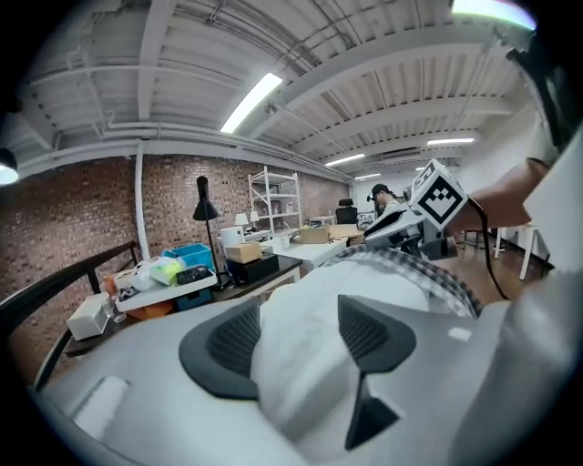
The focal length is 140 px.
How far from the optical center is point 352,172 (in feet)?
17.737

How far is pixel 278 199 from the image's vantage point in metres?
3.621

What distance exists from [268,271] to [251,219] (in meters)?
1.896

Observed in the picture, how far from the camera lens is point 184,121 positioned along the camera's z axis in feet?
5.453

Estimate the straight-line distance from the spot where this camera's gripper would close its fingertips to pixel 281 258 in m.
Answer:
0.828

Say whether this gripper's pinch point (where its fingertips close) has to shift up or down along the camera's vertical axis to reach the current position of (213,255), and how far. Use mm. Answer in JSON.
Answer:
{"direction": "down", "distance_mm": 58}

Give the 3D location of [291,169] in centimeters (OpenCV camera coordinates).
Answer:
(-13.2, -183.4, 397.8)

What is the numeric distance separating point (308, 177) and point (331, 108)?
2552mm

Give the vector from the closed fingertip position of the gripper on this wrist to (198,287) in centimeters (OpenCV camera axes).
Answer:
(-35.8, 15.2, 30.7)

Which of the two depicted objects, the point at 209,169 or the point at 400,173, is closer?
the point at 209,169

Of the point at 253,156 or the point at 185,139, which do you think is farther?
the point at 253,156

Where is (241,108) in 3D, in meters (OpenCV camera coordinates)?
(-0.643, -1.464, 1.280)

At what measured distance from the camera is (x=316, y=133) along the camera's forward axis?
305.7 cm

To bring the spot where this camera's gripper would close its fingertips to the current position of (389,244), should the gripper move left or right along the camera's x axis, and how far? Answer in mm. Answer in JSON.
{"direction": "right", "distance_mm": 164}

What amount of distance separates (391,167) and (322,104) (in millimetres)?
4322

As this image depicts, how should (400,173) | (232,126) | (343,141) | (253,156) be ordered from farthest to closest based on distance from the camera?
(400,173)
(343,141)
(253,156)
(232,126)

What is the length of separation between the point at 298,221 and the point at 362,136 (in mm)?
3087

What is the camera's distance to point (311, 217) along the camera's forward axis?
4.730 m

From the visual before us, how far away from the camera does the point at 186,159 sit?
1.982 metres

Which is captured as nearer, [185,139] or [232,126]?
[232,126]

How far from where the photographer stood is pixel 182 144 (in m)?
1.868

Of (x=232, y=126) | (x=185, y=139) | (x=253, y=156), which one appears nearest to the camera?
(x=232, y=126)

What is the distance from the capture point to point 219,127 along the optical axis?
2180 mm

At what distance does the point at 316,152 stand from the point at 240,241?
13.592 ft

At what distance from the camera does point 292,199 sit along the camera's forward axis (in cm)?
383.1

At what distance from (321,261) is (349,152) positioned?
4515 millimetres

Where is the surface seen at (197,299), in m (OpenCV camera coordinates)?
(-0.374, 0.266, 0.429)
